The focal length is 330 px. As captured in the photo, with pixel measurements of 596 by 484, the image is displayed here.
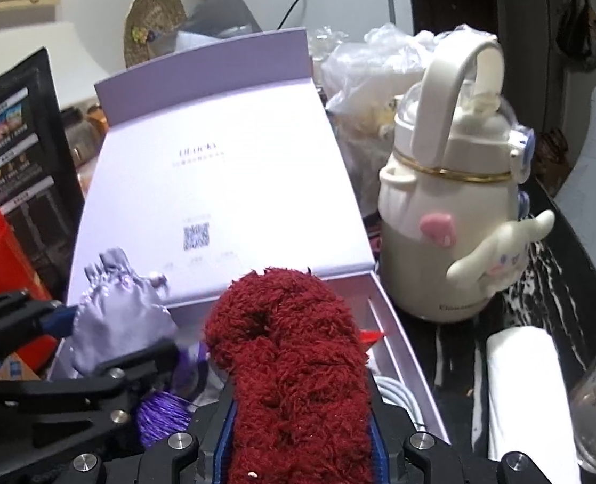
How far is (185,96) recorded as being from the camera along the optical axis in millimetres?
298

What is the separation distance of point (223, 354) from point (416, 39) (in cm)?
32.3

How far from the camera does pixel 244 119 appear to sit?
0.276m

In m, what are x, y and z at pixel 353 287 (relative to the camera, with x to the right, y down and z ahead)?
(0.034, 0.028, 0.200)

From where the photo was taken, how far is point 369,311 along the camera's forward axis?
19.9 cm

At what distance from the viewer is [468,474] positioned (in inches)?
2.27

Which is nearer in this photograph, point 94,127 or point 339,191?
point 339,191

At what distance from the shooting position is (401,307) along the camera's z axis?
225mm

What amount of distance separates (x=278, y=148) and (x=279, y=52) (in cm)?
12.0

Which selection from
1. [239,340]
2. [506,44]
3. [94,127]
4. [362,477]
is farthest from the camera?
[506,44]

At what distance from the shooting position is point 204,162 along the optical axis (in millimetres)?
253

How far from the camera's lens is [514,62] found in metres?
2.353

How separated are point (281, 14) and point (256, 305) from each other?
859 mm

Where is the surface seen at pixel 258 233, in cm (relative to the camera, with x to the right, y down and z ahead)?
(-2.6, -0.6, 21.5)

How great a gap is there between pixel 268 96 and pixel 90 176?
266mm

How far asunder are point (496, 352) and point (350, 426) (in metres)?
0.150

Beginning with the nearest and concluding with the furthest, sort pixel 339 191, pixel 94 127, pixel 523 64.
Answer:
pixel 339 191, pixel 94 127, pixel 523 64

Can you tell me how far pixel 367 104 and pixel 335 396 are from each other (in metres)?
0.253

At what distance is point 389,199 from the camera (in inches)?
7.79

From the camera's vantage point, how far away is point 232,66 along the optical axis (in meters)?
0.289

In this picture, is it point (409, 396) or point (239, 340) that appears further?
point (409, 396)

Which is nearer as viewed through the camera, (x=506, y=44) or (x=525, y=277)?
(x=525, y=277)

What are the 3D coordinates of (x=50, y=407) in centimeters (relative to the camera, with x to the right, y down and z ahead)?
(-10.0, 6.1, 9.0)
